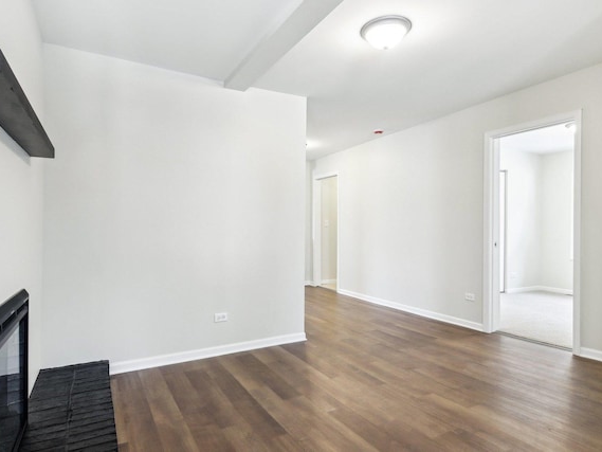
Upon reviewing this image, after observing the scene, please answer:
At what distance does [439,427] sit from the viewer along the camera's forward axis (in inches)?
87.1

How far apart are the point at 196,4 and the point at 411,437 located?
2.92 meters

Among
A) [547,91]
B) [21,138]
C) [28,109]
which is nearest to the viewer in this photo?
[28,109]

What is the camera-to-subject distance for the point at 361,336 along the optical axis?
410 centimetres

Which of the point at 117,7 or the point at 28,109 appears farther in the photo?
the point at 117,7

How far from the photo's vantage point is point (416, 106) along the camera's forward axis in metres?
4.35

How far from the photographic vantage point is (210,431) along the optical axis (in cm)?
219

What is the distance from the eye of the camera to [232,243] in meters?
3.62

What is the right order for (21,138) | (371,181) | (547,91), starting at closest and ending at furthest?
1. (21,138)
2. (547,91)
3. (371,181)

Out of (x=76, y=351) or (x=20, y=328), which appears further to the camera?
(x=76, y=351)

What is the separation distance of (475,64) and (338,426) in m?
3.07

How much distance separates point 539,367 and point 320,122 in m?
3.64

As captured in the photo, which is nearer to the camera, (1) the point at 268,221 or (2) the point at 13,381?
(2) the point at 13,381

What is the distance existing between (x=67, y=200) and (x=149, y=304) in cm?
107

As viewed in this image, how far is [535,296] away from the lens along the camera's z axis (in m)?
6.45

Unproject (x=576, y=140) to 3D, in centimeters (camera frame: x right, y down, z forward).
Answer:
(259, -81, 351)

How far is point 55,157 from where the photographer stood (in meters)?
2.89

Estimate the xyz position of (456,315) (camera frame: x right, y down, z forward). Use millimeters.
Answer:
(1917, 1109, 4592)

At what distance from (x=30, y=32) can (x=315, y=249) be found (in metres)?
5.86

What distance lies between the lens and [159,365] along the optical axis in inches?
127

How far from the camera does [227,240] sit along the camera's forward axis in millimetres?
3596

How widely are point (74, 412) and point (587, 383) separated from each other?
3.56 meters

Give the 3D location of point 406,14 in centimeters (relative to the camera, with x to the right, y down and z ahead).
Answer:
(70, -141, 248)
